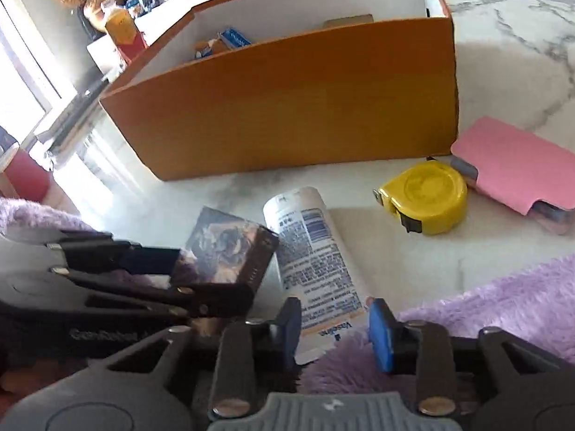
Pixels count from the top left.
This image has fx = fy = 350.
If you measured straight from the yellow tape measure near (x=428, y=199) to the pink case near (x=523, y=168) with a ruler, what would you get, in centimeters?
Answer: About 7.5 centimeters, straight-line.
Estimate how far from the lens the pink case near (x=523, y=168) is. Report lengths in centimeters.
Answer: It's 21.8 centimeters away.
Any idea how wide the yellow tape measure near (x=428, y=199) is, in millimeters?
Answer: That'd be about 53 millimeters.
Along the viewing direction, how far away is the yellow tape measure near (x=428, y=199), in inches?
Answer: 8.8 inches, roughly.
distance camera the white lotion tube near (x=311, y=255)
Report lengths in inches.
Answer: Roughly 8.5 inches from the viewpoint.
